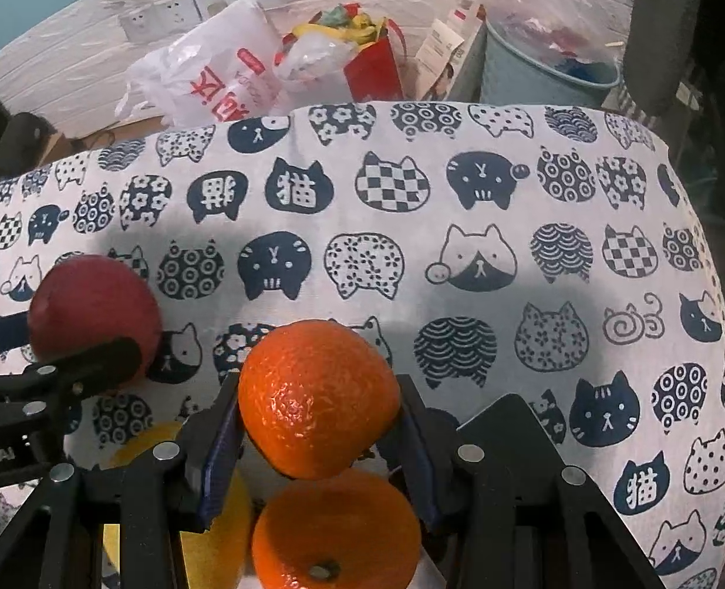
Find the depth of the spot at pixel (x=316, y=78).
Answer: 42.1 cm.
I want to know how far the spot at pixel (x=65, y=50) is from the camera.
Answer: 45.4 cm.
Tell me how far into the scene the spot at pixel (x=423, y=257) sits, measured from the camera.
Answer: 18.2 cm.
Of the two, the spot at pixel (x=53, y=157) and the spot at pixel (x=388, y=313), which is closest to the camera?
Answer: The spot at pixel (x=388, y=313).
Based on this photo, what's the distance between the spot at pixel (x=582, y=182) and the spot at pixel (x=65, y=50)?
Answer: 94.8 cm.
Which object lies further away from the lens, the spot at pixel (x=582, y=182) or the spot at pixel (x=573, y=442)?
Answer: The spot at pixel (x=582, y=182).
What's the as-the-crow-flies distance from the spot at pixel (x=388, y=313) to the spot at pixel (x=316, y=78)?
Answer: 39.2 cm.
